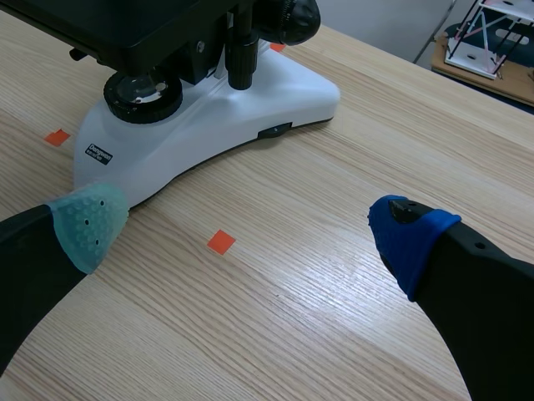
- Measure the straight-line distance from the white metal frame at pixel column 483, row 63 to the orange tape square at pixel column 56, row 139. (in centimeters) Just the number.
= 118.3
